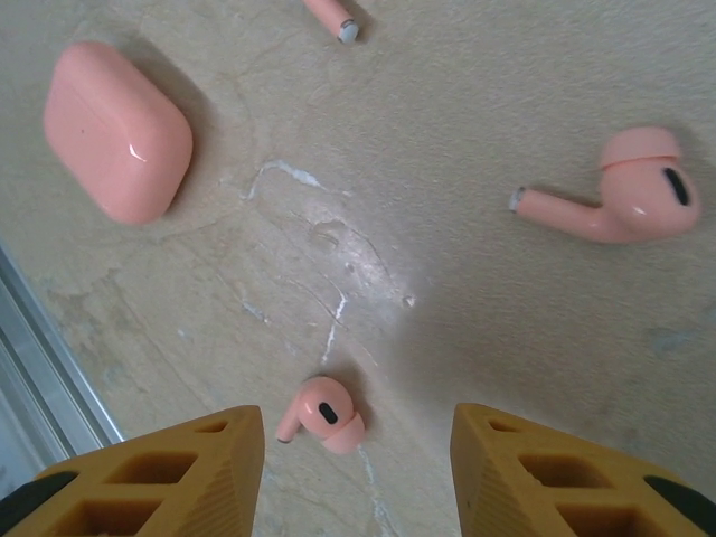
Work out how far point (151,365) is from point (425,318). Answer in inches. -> Around 4.6 inches
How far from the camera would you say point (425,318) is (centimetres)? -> Around 11.5 centimetres
